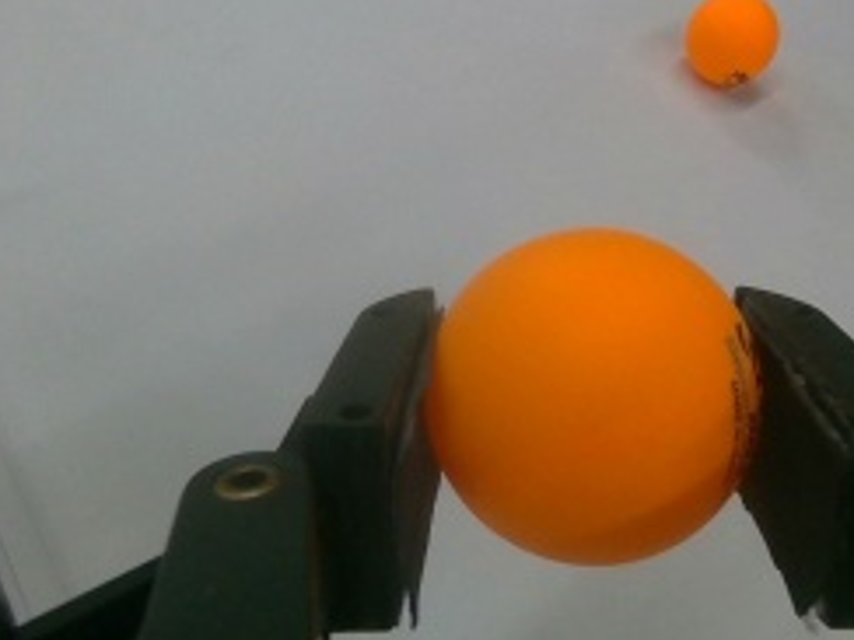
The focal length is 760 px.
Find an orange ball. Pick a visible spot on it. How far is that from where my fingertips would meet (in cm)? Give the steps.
Where the fingertips would meet: pixel (576, 355), depth ≈ 11.4 cm
Orange ball: pixel (589, 403), depth ≈ 6.8 cm
Forward = object depth - fingertip depth = 6.8 - 11.4 = -4.6 cm
Right of the fingertips ≈ -0.3 cm
Down from the fingertips ≈ 0.1 cm
Straight-line distance = √(forward² + right² + down²) = √((-4.6)² + (-0.3)² + 0.1²) = 4.6 cm
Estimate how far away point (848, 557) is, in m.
0.071
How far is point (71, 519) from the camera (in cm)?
18.9
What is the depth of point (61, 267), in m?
0.231
